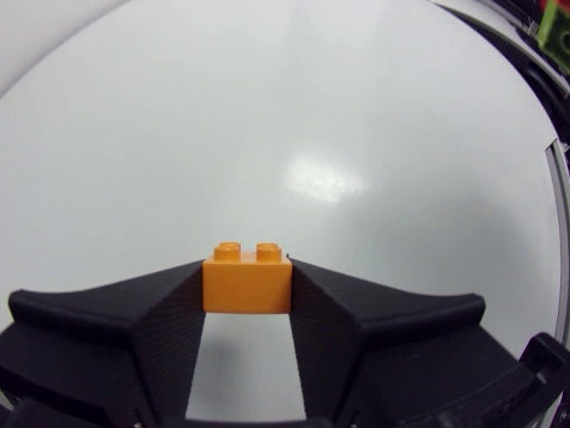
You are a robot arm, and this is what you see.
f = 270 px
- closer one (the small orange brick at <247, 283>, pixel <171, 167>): small orange brick at <247, 283>
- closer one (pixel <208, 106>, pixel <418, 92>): pixel <208, 106>
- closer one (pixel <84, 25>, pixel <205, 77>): pixel <205, 77>
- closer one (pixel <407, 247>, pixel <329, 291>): pixel <329, 291>
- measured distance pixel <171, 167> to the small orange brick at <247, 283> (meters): 0.15
